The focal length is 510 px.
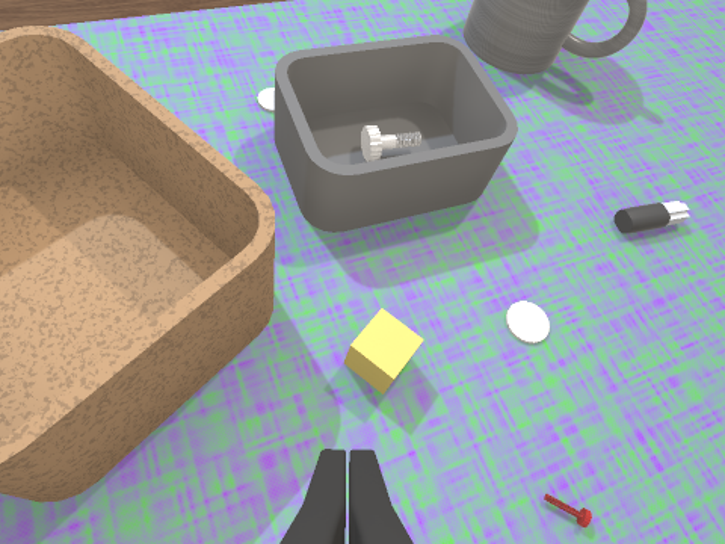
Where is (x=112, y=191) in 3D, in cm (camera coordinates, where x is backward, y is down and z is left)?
(-25.1, -4.1, 12.6)

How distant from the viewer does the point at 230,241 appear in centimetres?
22.8

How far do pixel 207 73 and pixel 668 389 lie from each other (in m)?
0.308

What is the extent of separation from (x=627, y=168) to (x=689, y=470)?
18.2 cm

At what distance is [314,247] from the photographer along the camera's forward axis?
0.258 metres

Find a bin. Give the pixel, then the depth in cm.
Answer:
(47, 265), 22.7 cm

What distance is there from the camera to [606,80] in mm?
365

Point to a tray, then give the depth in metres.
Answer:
(394, 102), 0.311 metres

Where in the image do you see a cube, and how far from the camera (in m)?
(382, 351), 0.212 m

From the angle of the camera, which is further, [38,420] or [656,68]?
[656,68]

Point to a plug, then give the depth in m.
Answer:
[650, 216], 0.289 m

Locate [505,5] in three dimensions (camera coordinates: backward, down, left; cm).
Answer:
(-31.9, -16.8, -9.0)

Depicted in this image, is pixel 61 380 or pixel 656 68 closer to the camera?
pixel 61 380

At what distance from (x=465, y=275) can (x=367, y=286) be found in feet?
0.174

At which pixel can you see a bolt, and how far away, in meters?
(580, 514), 0.210 meters

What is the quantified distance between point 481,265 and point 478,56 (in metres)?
0.171

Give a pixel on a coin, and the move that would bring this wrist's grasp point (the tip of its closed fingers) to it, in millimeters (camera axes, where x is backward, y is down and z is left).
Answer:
(527, 322), offset (-140, -25, -86)

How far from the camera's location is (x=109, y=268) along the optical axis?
0.231 meters

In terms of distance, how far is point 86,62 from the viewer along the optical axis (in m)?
0.207

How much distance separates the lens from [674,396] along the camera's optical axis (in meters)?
0.250

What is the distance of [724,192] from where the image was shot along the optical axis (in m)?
0.327

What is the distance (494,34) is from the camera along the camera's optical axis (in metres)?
0.336

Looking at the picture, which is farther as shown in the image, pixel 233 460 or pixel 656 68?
pixel 656 68
